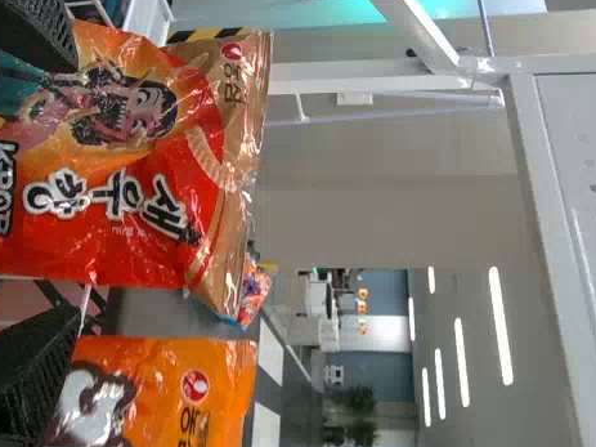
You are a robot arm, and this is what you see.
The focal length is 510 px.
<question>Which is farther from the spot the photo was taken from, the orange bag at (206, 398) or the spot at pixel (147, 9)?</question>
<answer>The spot at pixel (147, 9)</answer>
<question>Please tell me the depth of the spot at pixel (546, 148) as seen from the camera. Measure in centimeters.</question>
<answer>28.9 cm</answer>
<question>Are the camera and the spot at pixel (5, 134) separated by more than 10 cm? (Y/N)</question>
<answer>Y</answer>
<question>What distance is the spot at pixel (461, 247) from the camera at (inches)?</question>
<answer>78.5 in</answer>
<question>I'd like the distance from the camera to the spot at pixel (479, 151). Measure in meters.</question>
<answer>1.551 m</answer>
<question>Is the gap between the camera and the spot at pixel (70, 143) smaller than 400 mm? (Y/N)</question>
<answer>Y</answer>
